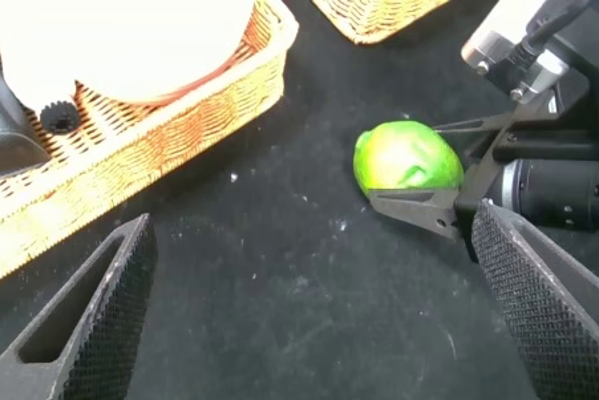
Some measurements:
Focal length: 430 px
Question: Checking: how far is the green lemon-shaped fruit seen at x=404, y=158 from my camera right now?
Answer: About 11.3 in.

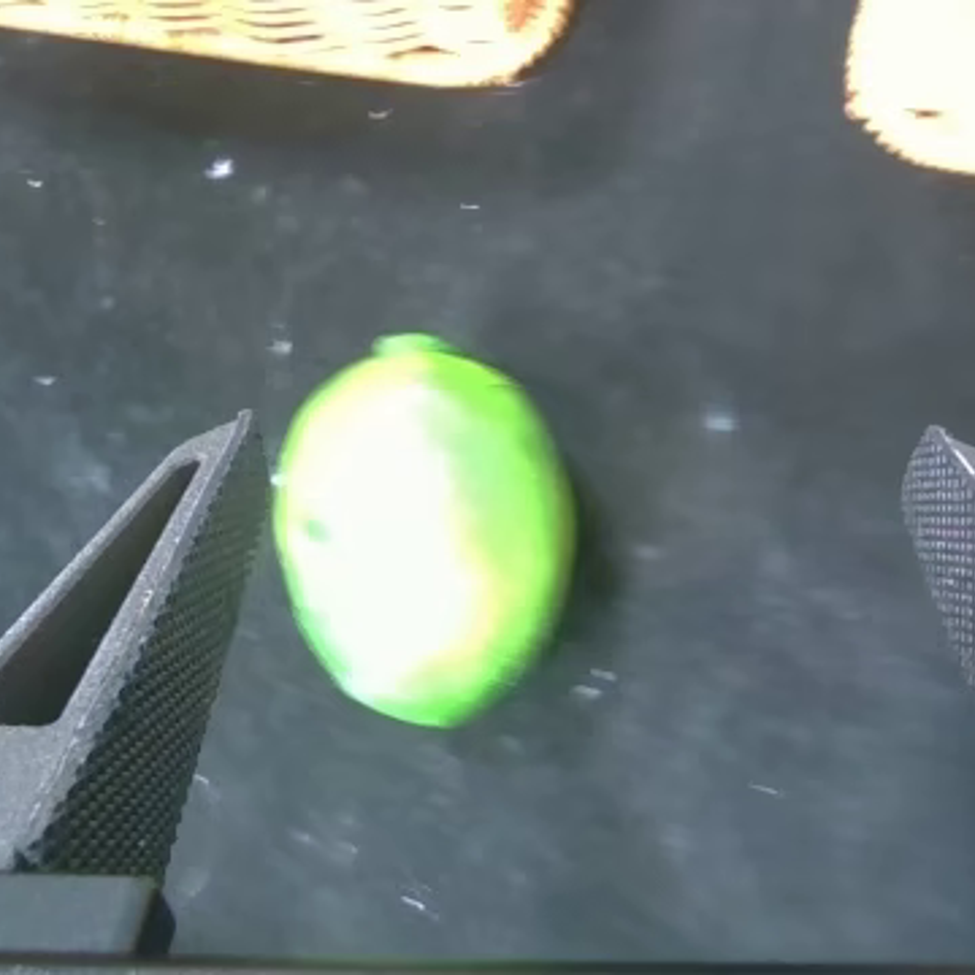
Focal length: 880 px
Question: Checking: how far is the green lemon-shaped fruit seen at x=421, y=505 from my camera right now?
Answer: About 6.8 in.

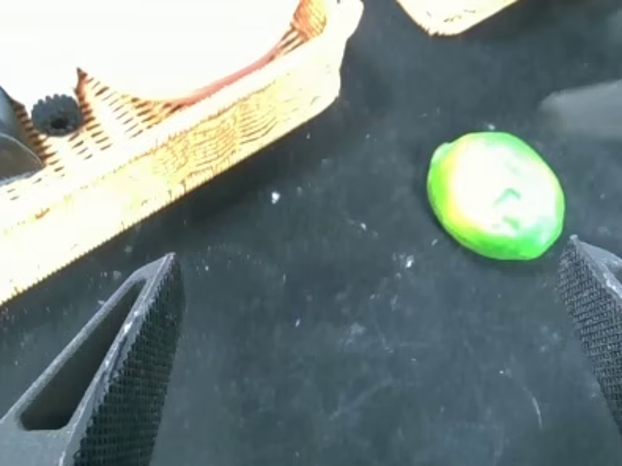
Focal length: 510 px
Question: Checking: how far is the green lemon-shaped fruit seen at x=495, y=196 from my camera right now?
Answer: About 10.8 in.

